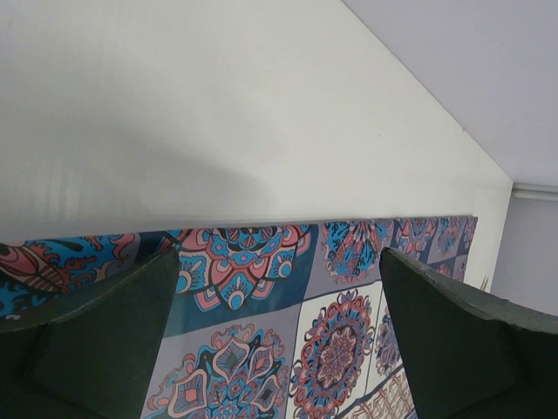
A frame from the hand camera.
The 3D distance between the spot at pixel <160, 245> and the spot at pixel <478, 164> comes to 48.1 cm.
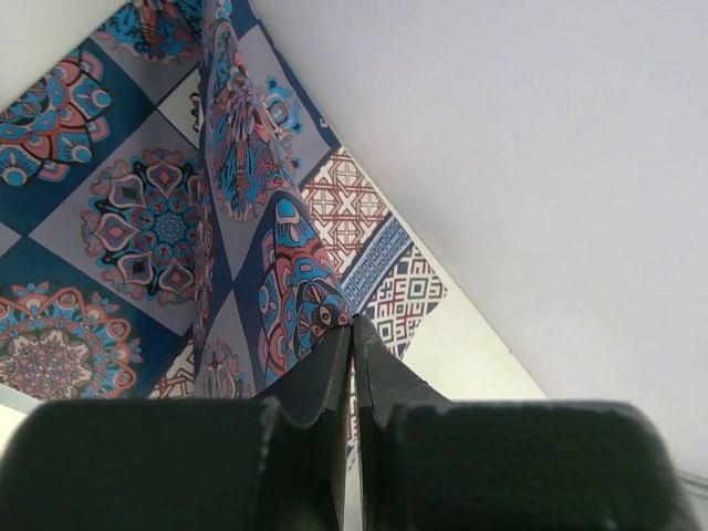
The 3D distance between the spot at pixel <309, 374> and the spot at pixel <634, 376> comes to 60.2 cm.
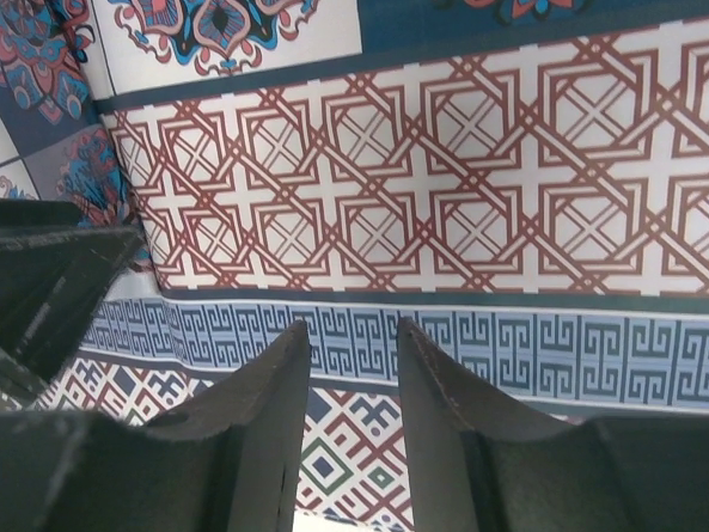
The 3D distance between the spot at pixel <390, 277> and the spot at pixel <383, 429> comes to 7.4 cm.
